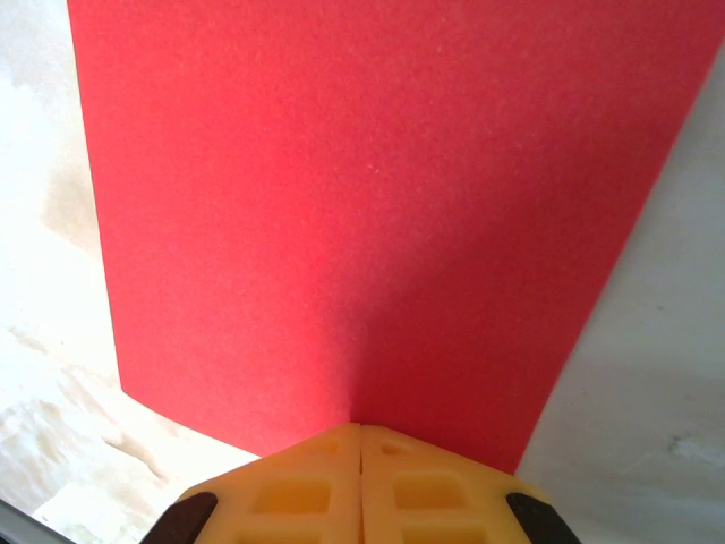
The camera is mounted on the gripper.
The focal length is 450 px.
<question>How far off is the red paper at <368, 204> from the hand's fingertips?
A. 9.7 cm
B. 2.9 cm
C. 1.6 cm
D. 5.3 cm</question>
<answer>D</answer>
